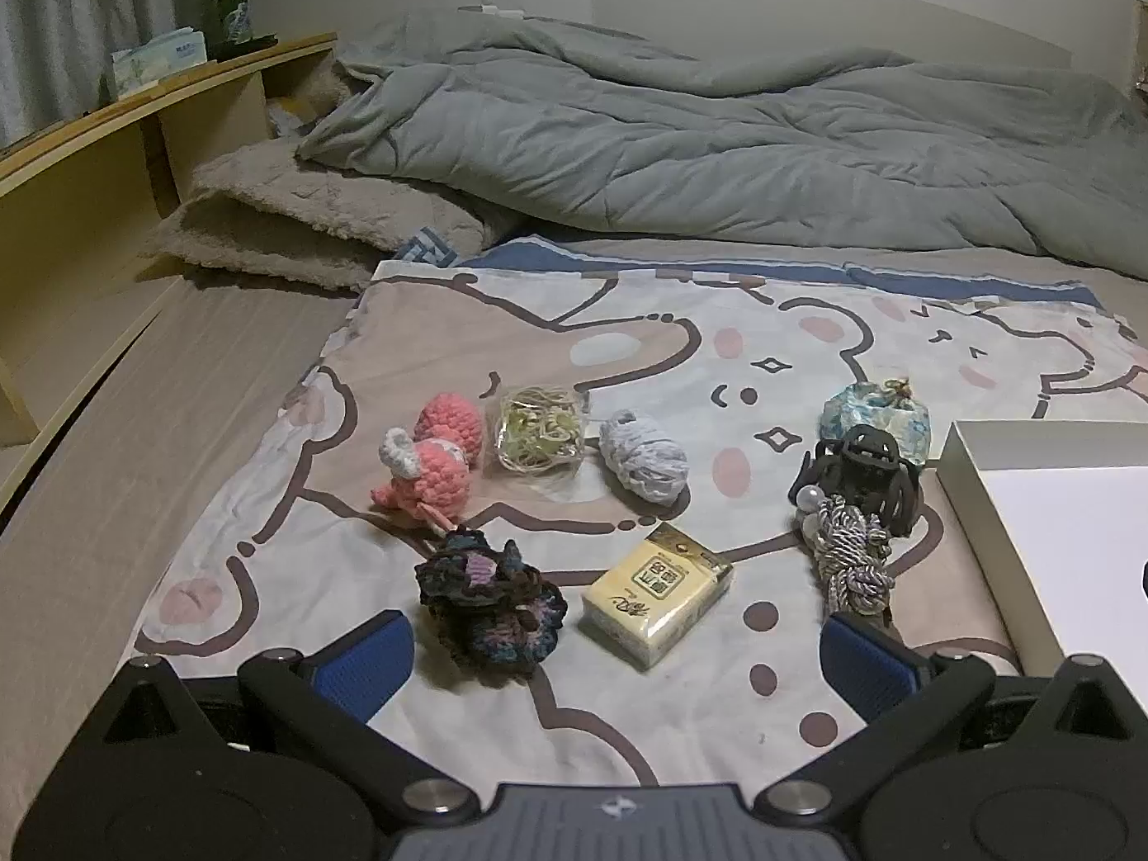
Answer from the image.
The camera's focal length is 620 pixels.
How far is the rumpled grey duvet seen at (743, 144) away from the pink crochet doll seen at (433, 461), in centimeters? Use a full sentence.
Going straight from the rumpled grey duvet seen at (743, 144) to the pink crochet doll seen at (433, 461) covers 71.7 cm.
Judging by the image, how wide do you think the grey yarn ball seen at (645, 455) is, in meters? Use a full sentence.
The physical width of the grey yarn ball seen at (645, 455) comes out to 0.046 m.
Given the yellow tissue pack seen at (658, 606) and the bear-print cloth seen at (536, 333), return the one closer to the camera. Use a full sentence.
The yellow tissue pack seen at (658, 606) and the bear-print cloth seen at (536, 333) differ in depth, and the closer of them is the yellow tissue pack.
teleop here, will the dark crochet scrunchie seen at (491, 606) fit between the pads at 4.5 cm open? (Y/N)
N
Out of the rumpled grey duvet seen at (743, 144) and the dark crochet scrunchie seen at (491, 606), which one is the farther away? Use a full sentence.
When the rumpled grey duvet seen at (743, 144) and the dark crochet scrunchie seen at (491, 606) are compared by camera distance, the farther is the rumpled grey duvet.
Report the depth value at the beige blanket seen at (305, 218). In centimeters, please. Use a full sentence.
From the lens, the beige blanket seen at (305, 218) is about 64.3 cm away.
